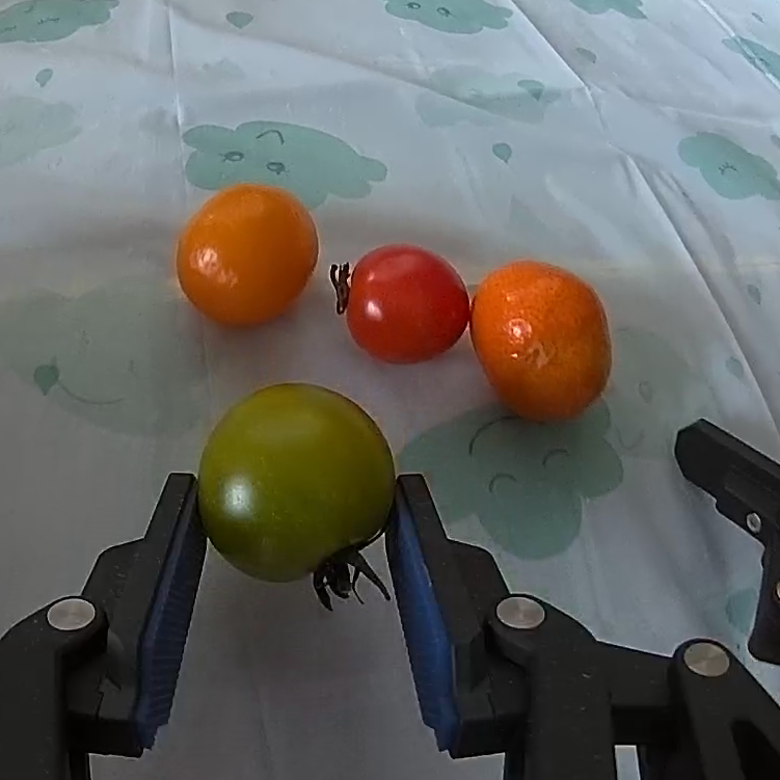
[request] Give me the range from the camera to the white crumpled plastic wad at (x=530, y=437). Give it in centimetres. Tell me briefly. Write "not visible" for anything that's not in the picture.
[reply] not visible
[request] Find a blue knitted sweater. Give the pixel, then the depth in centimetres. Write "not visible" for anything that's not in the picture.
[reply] not visible
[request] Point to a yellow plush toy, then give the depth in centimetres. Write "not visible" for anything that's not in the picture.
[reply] not visible
[request] Find a red tomato. Give the pixel, then the depth in centimetres. Write "not visible" for anything that's not in the picture.
[reply] (x=406, y=304), 15 cm
[request] Point to a mandarin, then give the depth in centimetres. Write "not visible" for anything that's not in the picture.
[reply] (x=541, y=341), 14 cm
[request] is the orange tomato at (x=247, y=254) thinner than 6 cm across
Write "not visible" for anything that's not in the picture.
[reply] Yes
[request] Point to the green tomato. Write "not visible" for anything that's not in the picture.
[reply] (x=297, y=481)
